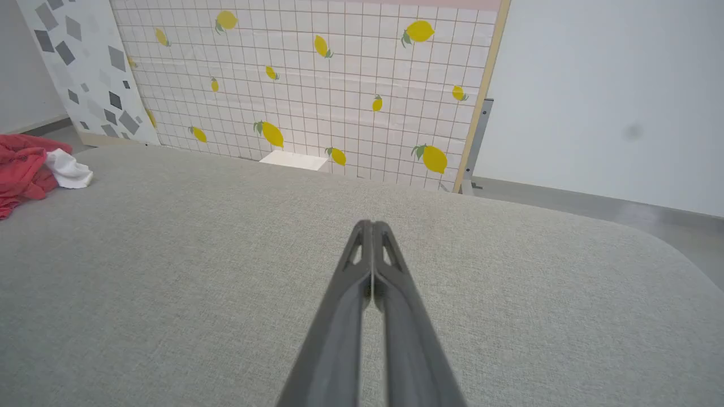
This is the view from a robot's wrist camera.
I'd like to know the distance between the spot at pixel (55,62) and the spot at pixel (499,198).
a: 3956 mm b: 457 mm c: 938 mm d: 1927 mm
d
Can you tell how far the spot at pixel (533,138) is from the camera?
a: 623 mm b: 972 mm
b
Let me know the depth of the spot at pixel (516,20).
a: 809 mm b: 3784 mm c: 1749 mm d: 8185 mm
a
